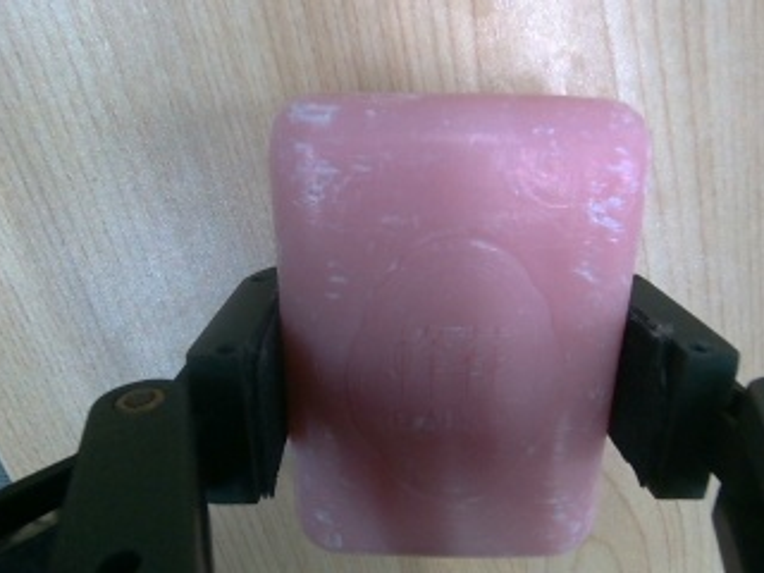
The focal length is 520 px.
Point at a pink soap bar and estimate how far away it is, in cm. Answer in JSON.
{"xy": [454, 323], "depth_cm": 7.7}
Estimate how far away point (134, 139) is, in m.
0.094
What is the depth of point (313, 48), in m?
0.090
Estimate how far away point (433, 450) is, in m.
0.084
